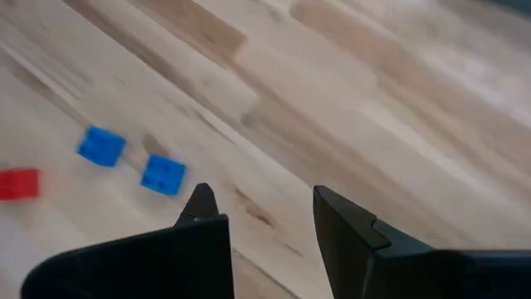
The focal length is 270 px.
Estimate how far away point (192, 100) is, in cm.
28.5
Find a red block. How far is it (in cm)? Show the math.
Location: (17, 183)
Endpoints: (19, 169), (20, 200)
Size in pixels = sqrt((20 - 19)^2 + (200 - 169)^2) = 31 px
True size ≈ 3.1 cm
Depth = focal length * true size / size in pixels = 270 * 3.1 / 31 = 27.0 cm
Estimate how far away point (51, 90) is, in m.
0.305
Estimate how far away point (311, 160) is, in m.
0.264
